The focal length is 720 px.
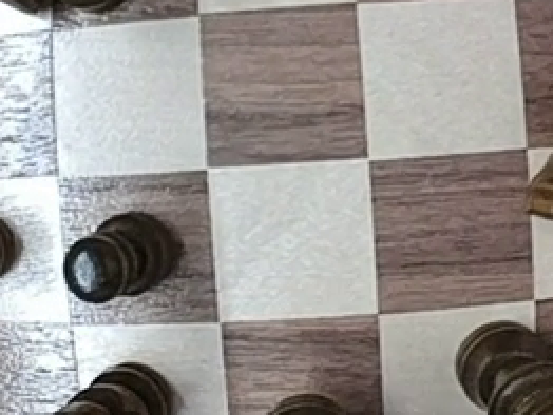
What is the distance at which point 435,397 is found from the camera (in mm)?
138

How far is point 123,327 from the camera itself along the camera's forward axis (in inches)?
5.59

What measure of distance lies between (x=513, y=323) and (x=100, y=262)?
78mm

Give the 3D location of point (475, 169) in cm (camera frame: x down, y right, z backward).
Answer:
(-0.7, 3.8, -13.3)

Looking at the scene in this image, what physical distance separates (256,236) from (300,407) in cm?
3.6

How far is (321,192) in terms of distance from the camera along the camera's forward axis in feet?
0.447

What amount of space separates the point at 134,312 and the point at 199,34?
0.184 ft

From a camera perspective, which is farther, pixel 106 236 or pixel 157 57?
pixel 157 57

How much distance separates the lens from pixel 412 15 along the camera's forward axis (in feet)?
0.433

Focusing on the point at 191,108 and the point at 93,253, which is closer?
the point at 93,253

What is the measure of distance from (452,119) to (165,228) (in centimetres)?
5.9

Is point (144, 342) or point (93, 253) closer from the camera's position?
point (93, 253)

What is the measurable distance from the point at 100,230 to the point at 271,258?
0.033 meters

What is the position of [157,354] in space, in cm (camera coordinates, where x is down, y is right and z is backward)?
(3.0, -2.4, -14.2)

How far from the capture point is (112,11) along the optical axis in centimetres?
13.7

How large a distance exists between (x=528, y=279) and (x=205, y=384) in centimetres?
6.6

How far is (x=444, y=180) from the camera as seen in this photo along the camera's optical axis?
134mm

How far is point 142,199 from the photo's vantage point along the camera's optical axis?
139 mm

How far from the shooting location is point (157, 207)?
0.457ft

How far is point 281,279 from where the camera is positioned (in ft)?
0.454

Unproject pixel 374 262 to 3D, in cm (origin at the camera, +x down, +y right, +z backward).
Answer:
(1.0, 1.9, -13.6)
